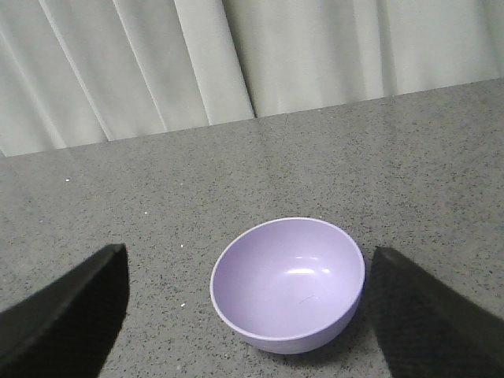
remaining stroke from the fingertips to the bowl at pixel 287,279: 0.216 metres
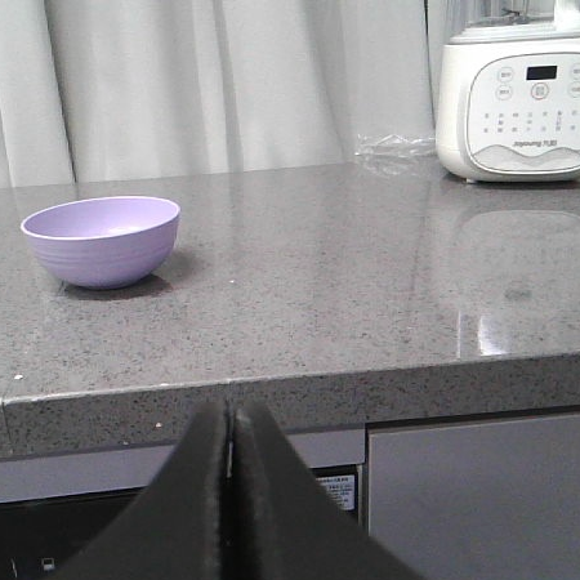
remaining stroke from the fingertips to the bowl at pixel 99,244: 0.369 metres
